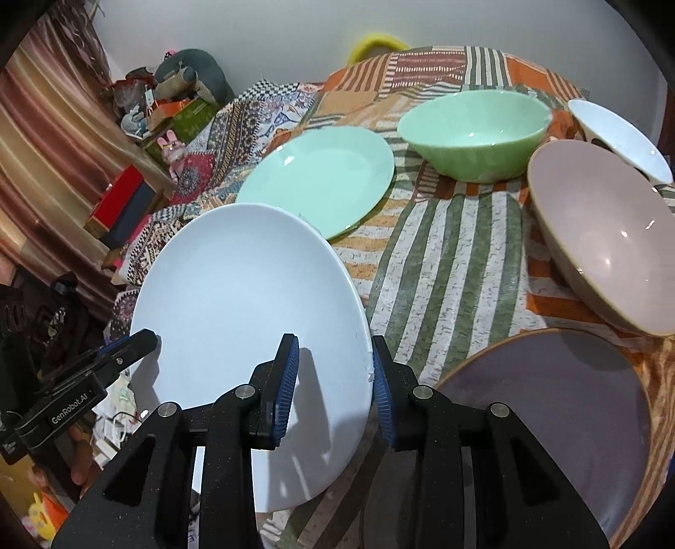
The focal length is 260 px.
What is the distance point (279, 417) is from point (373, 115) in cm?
40.2

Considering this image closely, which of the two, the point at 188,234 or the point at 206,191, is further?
the point at 206,191

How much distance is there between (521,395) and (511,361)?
0.068 ft

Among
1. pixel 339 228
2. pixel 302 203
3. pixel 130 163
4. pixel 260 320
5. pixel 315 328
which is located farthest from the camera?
pixel 130 163

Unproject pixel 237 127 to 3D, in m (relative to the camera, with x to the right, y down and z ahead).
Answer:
(-0.304, -0.502, 0.712)

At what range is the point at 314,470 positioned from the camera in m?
0.10

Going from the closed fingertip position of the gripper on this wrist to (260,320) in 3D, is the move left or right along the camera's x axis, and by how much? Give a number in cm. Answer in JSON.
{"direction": "left", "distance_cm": 4.2}

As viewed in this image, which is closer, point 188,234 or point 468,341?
point 468,341

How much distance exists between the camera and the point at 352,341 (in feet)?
0.36

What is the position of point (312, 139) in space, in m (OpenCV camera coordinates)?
(-0.022, -0.181, 0.299)

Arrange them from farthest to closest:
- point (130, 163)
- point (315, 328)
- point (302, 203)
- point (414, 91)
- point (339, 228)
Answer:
point (130, 163) → point (414, 91) → point (302, 203) → point (339, 228) → point (315, 328)

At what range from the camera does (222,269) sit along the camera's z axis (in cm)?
16.3

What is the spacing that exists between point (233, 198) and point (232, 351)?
0.48 metres

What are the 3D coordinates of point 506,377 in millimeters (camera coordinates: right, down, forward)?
(95, 52, 110)

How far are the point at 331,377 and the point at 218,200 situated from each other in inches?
22.21

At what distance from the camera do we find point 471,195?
173 millimetres

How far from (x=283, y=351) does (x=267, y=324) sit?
0.05 metres

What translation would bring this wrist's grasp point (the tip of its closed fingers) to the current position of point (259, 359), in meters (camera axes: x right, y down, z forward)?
(-0.041, 0.008, 0.011)

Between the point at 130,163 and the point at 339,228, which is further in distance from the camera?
the point at 130,163

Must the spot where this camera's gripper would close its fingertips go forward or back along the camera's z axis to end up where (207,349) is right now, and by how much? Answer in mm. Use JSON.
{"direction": "forward", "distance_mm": 27}

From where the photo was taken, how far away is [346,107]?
460 mm

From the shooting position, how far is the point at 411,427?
0.07m

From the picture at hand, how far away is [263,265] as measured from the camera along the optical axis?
150 mm

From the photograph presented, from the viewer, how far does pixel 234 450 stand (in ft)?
0.17

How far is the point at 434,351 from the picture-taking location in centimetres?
14.0

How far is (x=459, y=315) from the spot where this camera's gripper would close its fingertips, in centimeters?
7.9

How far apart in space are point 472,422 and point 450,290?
0.331 feet
